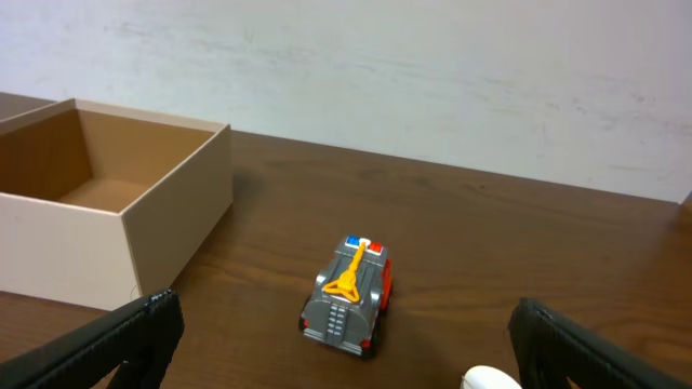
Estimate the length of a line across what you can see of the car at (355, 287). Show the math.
Actual span ≈ 8.2 cm
Edge pixels: (334, 346), (372, 242)
Apparent span = √((372 - 334)² + (346 - 242)²) = 111 px
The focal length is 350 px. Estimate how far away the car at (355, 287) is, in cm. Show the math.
Distance from the camera = focal length · actual span / apparent span = 350 · 8.2 / 111 = 25.9 cm
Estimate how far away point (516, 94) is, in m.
0.530
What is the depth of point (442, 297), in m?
0.339
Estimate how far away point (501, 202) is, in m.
0.519
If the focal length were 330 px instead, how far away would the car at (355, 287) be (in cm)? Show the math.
Distance from the camera = focal length · actual span / apparent span = 330 · 8.2 / 111 = 24.4 cm
